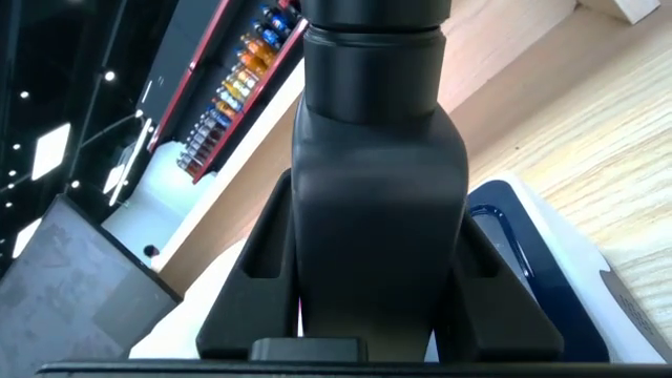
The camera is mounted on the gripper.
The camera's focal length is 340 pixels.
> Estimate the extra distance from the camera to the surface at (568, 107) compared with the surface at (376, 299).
~16.8 centimetres
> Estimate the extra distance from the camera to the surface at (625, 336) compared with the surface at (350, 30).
~2.2 centimetres
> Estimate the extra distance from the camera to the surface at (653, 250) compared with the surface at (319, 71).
~7.7 centimetres
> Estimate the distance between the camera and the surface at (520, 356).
~6.4 centimetres
